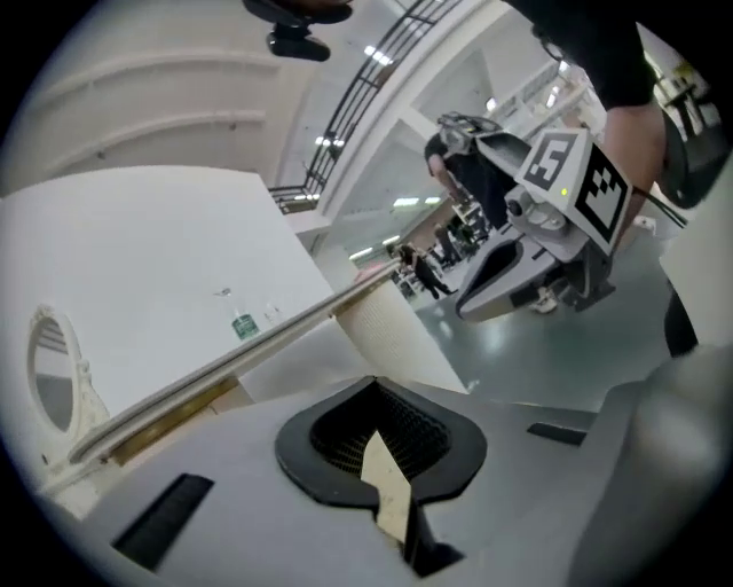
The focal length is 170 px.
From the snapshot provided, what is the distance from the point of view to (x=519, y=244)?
133 mm

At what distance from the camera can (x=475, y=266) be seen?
18.4cm

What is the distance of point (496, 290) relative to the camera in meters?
0.14

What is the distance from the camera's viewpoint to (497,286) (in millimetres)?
140

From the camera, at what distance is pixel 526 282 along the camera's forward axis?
0.11 m

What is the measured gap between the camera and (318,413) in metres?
0.07
